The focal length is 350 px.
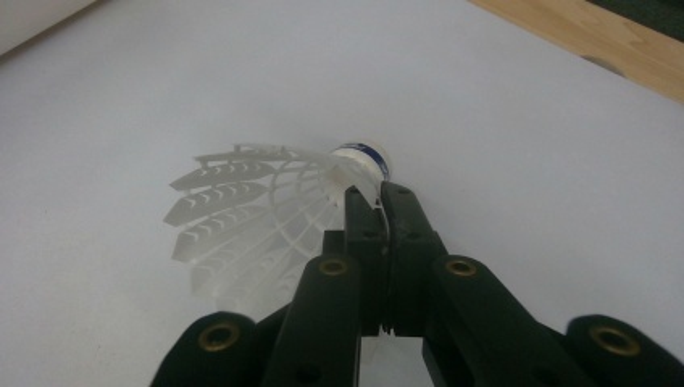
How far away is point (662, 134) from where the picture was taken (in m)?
0.220

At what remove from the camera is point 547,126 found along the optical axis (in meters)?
0.217

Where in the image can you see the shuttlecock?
(258, 210)

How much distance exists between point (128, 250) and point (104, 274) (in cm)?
1.4

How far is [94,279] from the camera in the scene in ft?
0.527

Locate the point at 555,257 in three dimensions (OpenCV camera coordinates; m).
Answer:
(0.112, 0.034, 0.182)

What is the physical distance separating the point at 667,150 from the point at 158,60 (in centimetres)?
31.9

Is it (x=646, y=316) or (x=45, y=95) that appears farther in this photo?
(x=45, y=95)

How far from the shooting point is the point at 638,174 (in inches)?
8.12

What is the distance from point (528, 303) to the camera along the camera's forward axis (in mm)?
171

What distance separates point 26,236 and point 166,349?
0.090m

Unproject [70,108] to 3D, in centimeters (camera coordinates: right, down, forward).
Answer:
(-15.4, -4.8, 19.8)

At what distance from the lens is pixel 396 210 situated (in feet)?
0.304

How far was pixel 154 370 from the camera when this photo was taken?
148mm

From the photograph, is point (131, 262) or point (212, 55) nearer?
point (131, 262)

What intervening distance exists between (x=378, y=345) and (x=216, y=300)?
7.6 cm

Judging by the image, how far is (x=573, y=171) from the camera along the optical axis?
0.204 metres
